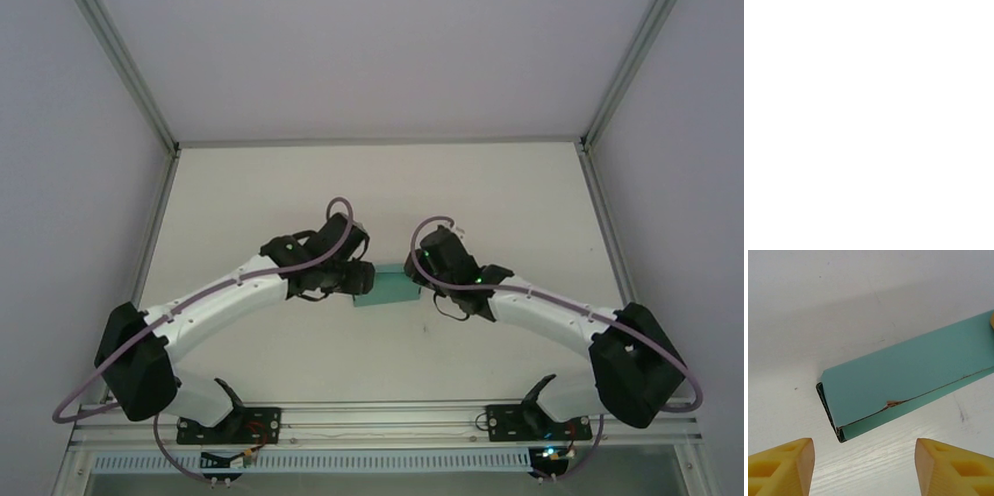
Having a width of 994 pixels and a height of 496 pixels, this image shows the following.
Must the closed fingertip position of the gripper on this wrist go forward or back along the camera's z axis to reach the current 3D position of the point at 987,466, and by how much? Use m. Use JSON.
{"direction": "back", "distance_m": 0.026}

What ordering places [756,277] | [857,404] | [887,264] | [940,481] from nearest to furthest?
1. [940,481]
2. [857,404]
3. [756,277]
4. [887,264]

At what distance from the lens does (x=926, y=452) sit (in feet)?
0.261

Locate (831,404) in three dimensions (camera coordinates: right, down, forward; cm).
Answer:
(-2.2, 1.8, 11.1)

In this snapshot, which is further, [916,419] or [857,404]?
[916,419]

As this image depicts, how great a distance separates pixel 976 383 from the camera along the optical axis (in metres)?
0.262

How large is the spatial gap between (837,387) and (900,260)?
199 millimetres

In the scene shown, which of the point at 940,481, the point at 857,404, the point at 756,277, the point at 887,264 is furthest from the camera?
the point at 887,264

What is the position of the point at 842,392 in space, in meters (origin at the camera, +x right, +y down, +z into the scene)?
(-0.017, 0.011, 0.114)

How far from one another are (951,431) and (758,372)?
237mm

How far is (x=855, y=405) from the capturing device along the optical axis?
112 millimetres

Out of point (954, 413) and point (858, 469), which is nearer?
point (858, 469)

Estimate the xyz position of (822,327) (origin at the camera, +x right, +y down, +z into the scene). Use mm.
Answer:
(-54, -50, 221)

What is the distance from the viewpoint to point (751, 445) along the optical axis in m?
0.203

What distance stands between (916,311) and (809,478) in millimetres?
215

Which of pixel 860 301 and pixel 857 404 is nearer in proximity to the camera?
pixel 857 404

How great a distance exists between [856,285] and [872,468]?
0.211 m

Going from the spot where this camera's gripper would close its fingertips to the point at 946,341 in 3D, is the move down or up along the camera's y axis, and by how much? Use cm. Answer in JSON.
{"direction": "up", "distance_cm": 5.6}

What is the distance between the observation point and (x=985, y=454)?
264 mm

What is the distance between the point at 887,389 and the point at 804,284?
167 millimetres

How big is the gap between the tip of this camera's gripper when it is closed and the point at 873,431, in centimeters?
14.2

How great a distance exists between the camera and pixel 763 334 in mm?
207

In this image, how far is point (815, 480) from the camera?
0.710 ft

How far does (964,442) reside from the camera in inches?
10.17

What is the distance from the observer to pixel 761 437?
0.205m

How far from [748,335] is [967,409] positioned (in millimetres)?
271

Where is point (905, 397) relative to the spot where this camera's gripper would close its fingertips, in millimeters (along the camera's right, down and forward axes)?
(22, -20, 26)
